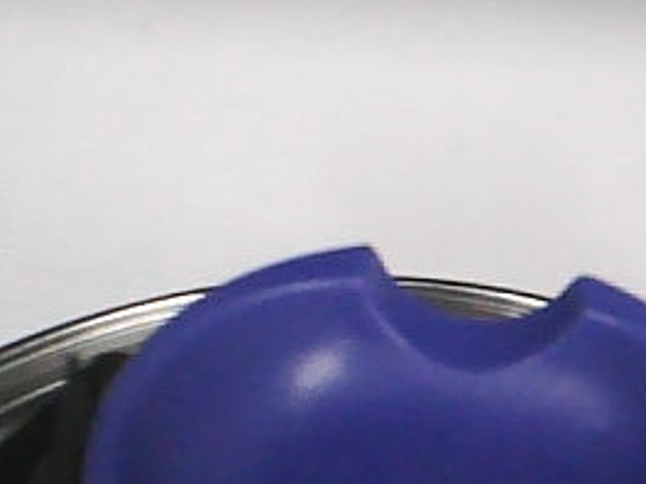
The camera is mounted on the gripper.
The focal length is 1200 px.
<question>Which is the more faraway one, point <338, 314> or point <630, 211>?</question>
<answer>Point <630, 211></answer>
<question>For the log: distance between point <329, 480> and point <280, 13>?</question>
<answer>About 27.3 cm</answer>
<question>Work out how far point <600, 135> is from the camera's viewpoint.</question>
<answer>About 39.9 cm</answer>
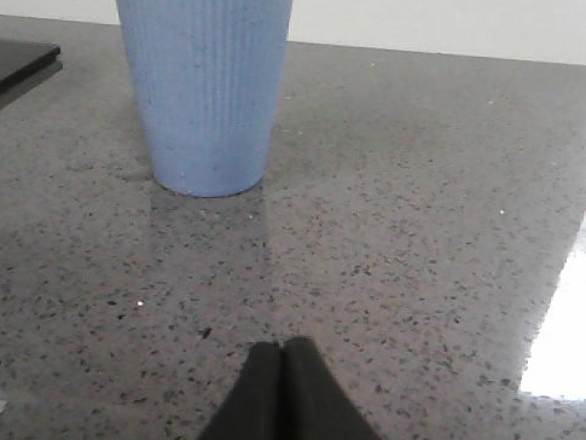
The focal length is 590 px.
<question>Which is the more faraway one, point <35, 381> or point <264, 111>?</question>
<answer>Point <264, 111></answer>
<question>For the log: distance between point <330, 410> and point <264, 111>?</question>
<answer>About 19.7 cm</answer>
<question>Work out how far point <330, 410> is from the camera's viewpoint.</question>
<answer>About 8.6 cm</answer>
